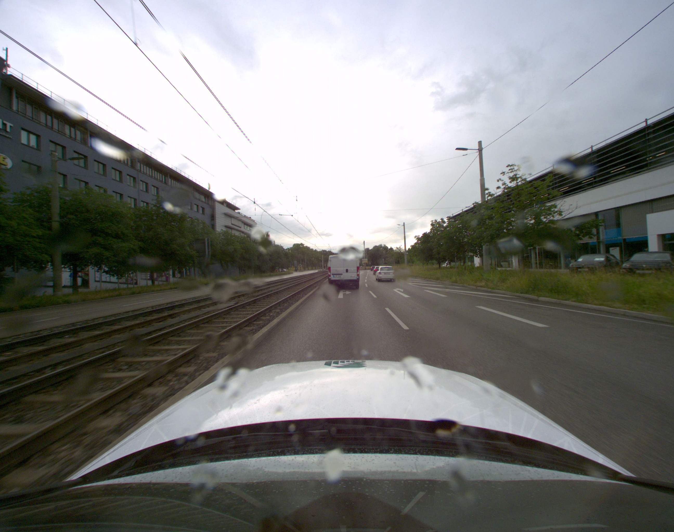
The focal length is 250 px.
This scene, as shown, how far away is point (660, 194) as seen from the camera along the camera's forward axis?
20.8 m

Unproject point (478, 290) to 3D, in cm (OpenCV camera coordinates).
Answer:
(786, 144, 1452)

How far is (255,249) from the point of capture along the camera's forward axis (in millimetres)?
54775

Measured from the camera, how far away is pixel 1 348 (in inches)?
216

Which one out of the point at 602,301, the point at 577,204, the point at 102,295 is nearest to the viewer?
the point at 602,301

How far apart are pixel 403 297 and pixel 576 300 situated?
6096 mm

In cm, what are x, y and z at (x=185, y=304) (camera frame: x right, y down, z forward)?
(-727, 185, 1171)

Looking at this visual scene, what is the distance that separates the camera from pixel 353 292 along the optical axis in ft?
47.3

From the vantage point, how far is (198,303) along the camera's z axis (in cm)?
1258

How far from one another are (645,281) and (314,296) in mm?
11675

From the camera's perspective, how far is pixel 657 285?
7.65 meters

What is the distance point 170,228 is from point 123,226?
5.03m

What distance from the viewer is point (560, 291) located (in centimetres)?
1015

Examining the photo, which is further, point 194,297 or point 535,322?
point 194,297

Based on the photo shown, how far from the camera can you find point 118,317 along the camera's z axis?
8.37m

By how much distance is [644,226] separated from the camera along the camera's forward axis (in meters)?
22.4

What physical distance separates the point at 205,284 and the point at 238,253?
15894 millimetres

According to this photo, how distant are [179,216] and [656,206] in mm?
47841

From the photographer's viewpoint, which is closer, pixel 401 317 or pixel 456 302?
pixel 401 317

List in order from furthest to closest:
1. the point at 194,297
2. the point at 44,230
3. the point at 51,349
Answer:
the point at 44,230 → the point at 194,297 → the point at 51,349

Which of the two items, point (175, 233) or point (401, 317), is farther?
point (175, 233)

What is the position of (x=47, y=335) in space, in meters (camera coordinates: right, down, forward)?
(-7.39, 1.76, 6.33)

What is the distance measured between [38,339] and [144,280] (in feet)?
150
